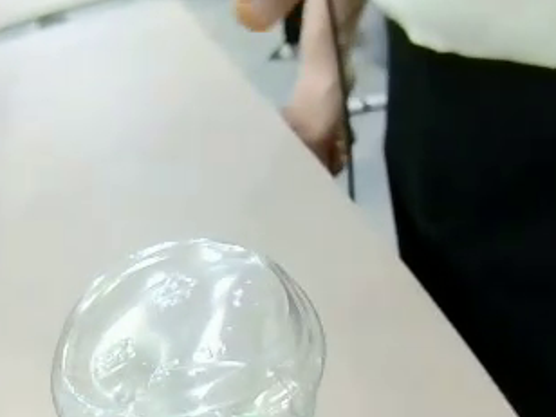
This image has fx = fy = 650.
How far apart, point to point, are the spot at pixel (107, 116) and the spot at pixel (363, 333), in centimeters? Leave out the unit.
33.5
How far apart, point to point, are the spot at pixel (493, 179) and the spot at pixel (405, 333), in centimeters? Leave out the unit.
11.2
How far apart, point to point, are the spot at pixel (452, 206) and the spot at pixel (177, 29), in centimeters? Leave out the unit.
46.5
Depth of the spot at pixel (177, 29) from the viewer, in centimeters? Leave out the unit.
73.2
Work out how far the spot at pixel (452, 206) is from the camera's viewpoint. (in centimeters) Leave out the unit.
36.8
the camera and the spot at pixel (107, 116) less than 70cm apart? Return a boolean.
true
